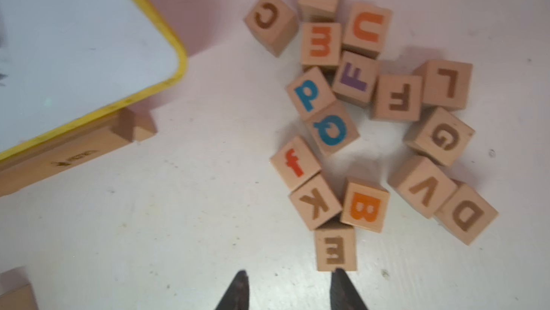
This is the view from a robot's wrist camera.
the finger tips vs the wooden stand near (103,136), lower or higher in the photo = lower
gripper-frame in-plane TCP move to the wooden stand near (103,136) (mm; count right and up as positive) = -139, 9
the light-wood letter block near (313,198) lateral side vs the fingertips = right
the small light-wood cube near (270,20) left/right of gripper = left
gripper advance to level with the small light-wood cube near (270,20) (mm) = 154
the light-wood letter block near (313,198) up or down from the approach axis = down
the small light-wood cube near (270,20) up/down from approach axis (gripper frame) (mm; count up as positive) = 77
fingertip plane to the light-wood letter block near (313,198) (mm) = 90
